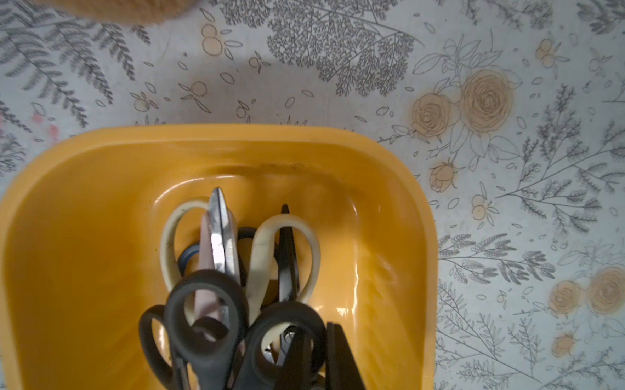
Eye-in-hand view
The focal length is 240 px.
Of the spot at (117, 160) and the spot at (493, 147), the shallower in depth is the spot at (117, 160).
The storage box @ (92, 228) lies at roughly 10.9 centimeters from the camera.
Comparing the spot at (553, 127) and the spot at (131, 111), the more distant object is the spot at (553, 127).
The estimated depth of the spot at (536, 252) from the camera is 17.6 centimeters.
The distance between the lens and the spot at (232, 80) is 14.6 centimeters.
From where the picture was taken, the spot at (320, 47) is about 14.8 centimeters away.
